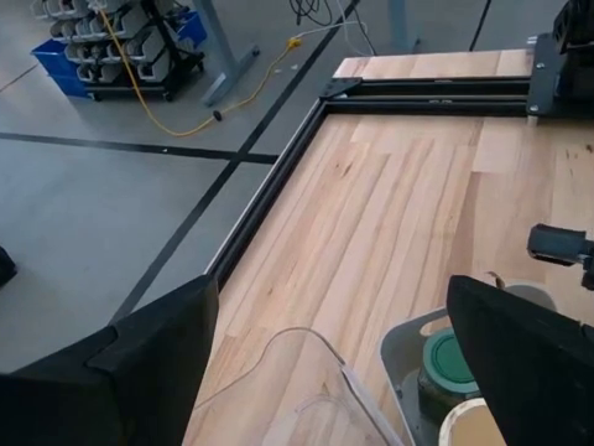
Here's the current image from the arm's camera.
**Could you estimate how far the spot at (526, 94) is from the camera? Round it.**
23 inches.

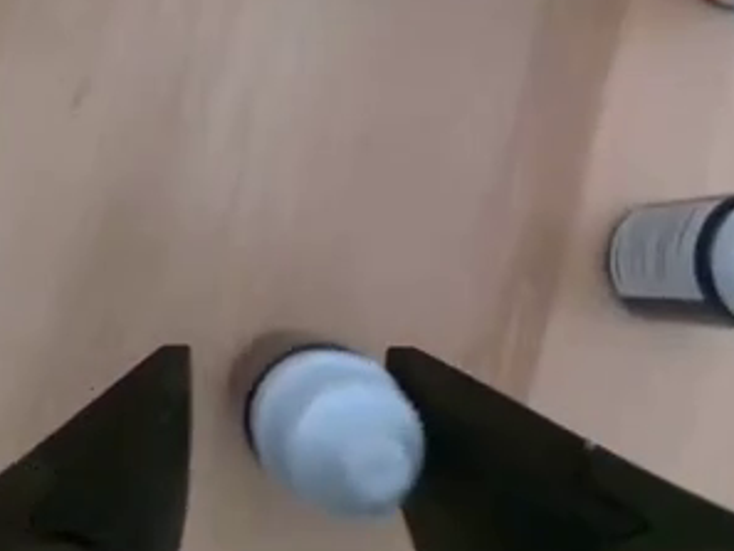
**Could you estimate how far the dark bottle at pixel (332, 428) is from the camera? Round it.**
3 inches.

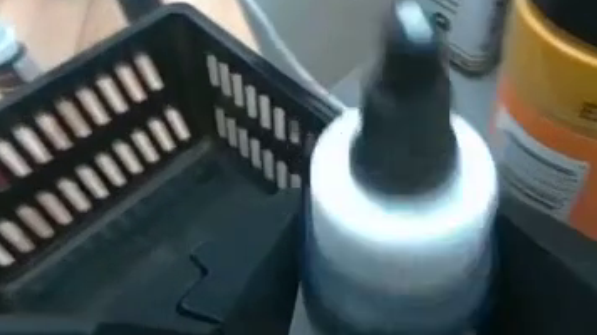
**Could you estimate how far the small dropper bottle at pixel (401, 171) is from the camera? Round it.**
3 inches.

